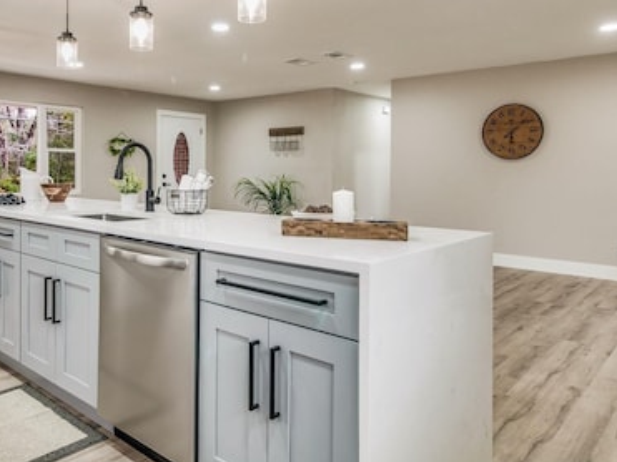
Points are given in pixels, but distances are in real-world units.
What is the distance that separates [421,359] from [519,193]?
17.8 ft

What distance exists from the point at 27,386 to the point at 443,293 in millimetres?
2250

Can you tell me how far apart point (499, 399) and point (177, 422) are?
1.76 m

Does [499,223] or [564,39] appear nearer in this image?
[564,39]

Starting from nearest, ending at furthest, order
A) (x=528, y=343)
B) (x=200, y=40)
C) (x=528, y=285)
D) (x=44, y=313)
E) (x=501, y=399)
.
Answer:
(x=44, y=313) < (x=501, y=399) < (x=528, y=343) < (x=200, y=40) < (x=528, y=285)

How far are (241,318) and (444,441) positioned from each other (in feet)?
2.45

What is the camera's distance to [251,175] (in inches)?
357

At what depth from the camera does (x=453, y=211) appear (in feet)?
23.0

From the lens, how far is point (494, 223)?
6.73 metres

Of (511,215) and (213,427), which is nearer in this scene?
(213,427)

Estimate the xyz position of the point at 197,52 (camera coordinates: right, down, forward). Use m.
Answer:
(-1.23, -1.96, 5.33)

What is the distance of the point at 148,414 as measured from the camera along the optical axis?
6.59 feet

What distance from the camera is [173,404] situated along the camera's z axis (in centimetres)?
191

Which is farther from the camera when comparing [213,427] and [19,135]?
[19,135]

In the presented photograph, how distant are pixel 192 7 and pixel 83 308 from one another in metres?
2.62

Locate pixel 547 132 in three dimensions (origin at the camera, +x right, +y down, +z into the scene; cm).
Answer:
(272, -117, 627)

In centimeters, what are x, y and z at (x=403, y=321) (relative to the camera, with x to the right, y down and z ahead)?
(25, 24, 149)

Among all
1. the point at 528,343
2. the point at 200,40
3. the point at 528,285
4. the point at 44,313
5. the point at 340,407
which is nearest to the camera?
the point at 340,407

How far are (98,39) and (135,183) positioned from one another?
2600 mm

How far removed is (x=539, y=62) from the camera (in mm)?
6206

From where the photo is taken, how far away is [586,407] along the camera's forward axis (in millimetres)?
2858

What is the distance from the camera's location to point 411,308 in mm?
1527

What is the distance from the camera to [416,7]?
4.00 metres
